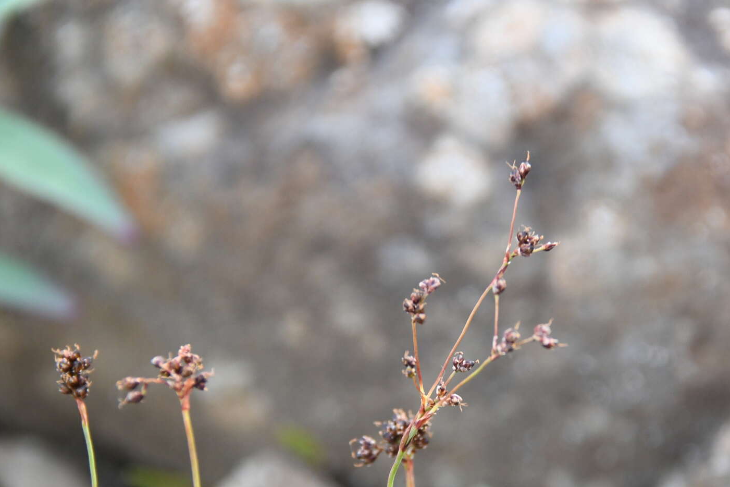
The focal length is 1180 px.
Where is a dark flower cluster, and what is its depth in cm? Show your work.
Location: (170, 376)
Endpoints: (120, 389), (203, 365)
Size in the image = sqrt((203 - 120)^2 + (389 - 365)^2) = 86 px
True size ≈ 1.4 cm
Distance from the camera = focal length * true size / size in the image = 1180 * 1.4 / 86 = 19.2 cm
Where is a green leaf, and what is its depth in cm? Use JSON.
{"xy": [160, 481], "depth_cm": 33.9}
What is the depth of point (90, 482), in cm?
36.0
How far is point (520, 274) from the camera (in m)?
0.30
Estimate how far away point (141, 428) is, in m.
0.34
